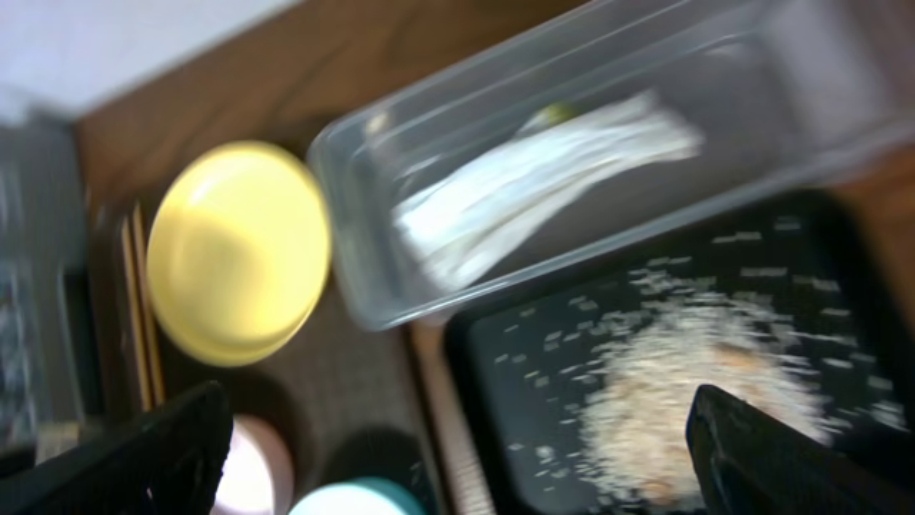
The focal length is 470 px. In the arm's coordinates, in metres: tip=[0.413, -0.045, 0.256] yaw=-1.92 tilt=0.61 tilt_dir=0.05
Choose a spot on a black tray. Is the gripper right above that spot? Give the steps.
Black tray: pixel (811, 245)
Where the gripper would land: (545, 346)
Gap right in the image ≈ 0.176 m
Gap up in the image ≈ 0.070 m
Image right, in the arm's axes = (cos(yaw), sin(yaw)) = (cos(-1.92), sin(-1.92)) = (-0.342, -0.940)
Image up, in the arm's axes = (-sin(yaw), cos(yaw)) = (0.940, -0.342)
Move = gap right · image right + gap up · image up = 0.176 · (-0.342, -0.940) + 0.070 · (0.940, -0.342) = (0.006, -0.189) m
Goal = tip + move = (0.413, -0.045) + (0.006, -0.189) = (0.419, -0.234) m
Length of the move = √(0.006² + (-0.189)²) = 0.189 m
Lined up (within 0.02 m)? 0.189 ≥ 0.02, so no
